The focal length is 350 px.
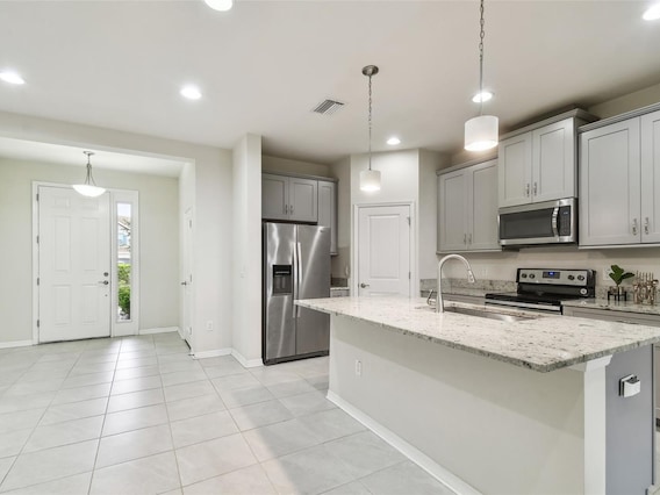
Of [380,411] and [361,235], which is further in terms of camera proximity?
[361,235]

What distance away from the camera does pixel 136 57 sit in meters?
2.54

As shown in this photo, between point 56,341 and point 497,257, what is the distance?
641 centimetres

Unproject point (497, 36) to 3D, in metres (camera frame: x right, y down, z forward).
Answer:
(1.10, -1.39, 2.28)

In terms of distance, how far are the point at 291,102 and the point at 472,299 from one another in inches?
116

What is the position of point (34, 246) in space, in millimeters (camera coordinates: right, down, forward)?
(-4341, -9, 5174)

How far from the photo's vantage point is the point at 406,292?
4564 mm

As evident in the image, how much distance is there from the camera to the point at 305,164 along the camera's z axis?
5.45m

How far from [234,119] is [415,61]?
1966mm

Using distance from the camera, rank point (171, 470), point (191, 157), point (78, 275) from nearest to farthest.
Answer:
1. point (171, 470)
2. point (191, 157)
3. point (78, 275)

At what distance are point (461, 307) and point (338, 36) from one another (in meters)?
2.05

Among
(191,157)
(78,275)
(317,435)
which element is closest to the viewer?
(317,435)

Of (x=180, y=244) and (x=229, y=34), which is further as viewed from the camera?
(x=180, y=244)

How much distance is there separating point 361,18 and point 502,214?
2.65 meters

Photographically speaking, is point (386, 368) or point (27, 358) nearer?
point (386, 368)

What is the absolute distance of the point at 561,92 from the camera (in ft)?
9.98

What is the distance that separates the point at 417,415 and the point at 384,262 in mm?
2713

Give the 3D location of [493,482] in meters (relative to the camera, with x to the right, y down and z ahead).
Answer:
(0.80, 1.15, 1.70)

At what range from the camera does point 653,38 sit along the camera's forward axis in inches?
90.3

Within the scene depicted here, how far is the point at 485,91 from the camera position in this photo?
3.02 m

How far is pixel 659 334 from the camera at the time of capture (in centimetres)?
153

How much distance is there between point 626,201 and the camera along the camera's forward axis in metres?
2.86

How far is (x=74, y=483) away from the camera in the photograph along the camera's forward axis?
198 cm
